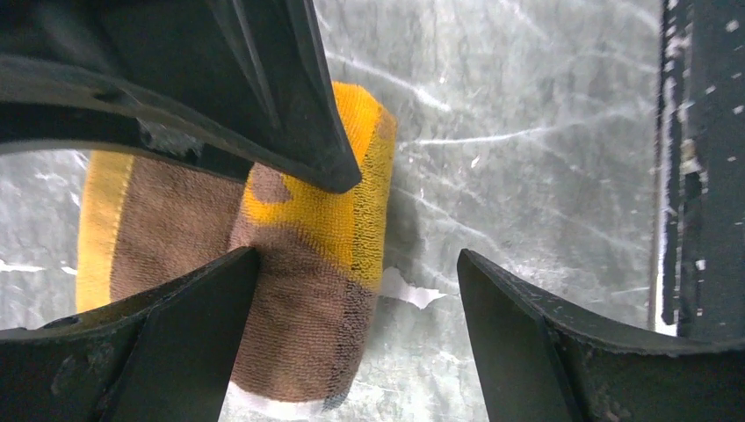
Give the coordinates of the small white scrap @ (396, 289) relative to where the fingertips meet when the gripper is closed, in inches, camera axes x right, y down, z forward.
(0.8, 0.9, 1.9)
